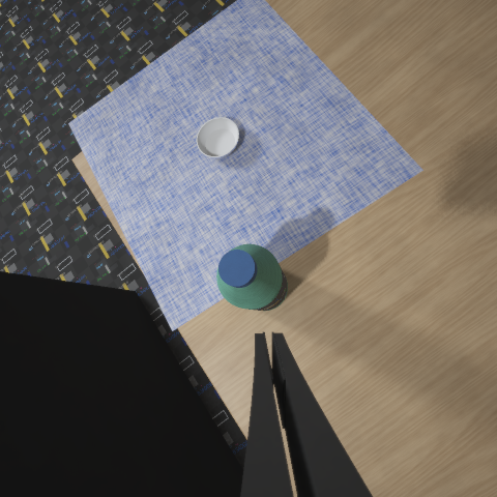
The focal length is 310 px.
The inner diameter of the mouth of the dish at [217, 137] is 0.062 m.
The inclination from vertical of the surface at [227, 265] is 90°.
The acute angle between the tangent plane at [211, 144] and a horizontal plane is 1°.
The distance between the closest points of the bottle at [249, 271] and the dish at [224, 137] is 0.163 m.
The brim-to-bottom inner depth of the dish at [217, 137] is 0.016 m.
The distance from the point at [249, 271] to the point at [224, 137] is 0.293 m.
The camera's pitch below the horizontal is 74°.
